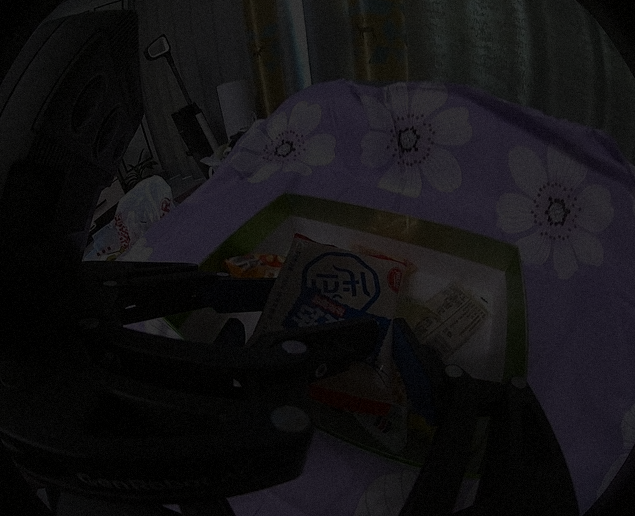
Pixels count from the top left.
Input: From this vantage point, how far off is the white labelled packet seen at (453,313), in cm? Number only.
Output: 19.6
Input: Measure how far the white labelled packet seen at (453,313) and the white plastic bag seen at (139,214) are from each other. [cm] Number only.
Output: 83.2
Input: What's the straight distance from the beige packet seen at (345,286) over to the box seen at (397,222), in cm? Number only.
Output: 14.1
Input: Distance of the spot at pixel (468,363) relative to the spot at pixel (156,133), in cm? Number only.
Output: 252.0
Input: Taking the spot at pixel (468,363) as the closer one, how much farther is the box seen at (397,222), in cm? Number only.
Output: 6.1
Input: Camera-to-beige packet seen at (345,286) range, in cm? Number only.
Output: 11.8
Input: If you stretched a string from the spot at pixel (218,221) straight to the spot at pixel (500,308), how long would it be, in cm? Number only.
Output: 40.8
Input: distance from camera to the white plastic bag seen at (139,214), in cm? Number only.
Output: 61.1
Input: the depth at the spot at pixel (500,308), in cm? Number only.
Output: 18.4
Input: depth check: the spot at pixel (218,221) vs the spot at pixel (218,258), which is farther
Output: spot at pixel (218,221)
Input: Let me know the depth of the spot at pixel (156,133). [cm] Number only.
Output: 164.4
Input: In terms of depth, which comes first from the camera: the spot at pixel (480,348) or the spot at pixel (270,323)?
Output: spot at pixel (270,323)
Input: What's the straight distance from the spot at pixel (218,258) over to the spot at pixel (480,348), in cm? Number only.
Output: 26.4
